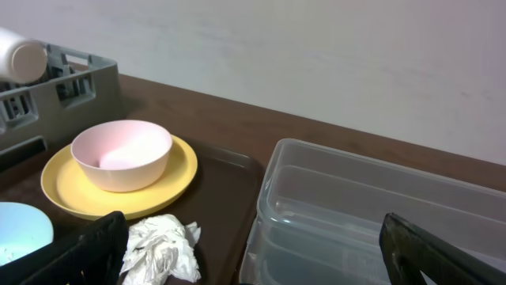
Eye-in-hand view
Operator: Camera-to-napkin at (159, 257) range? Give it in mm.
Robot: about 226 mm
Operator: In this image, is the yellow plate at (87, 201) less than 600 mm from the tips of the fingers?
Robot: yes
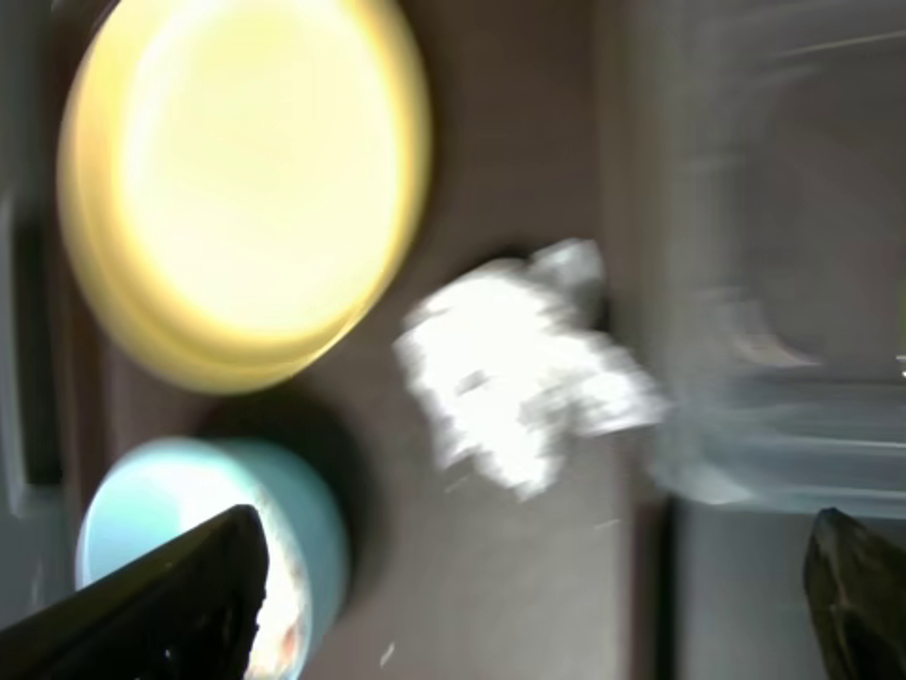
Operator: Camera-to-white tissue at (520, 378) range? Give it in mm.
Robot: about 217 mm
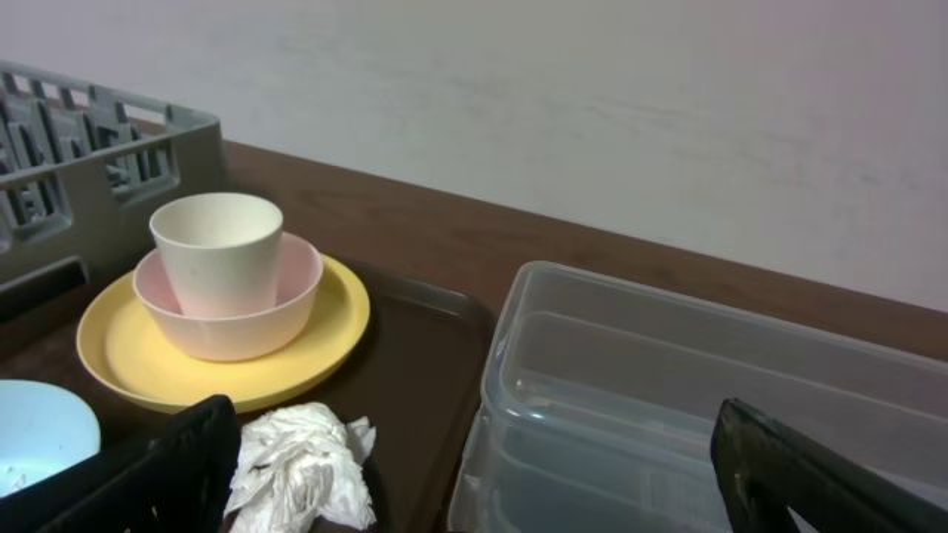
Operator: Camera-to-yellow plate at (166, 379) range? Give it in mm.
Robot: about 294 mm
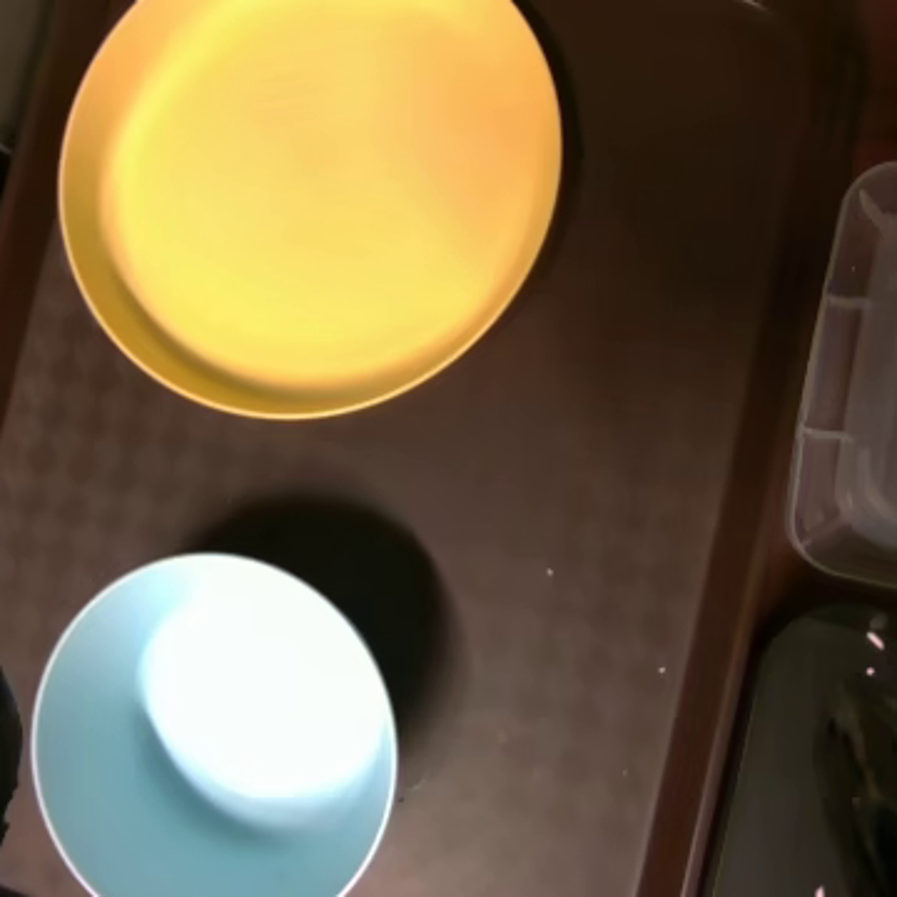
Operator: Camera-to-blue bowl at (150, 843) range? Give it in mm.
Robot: about 265 mm
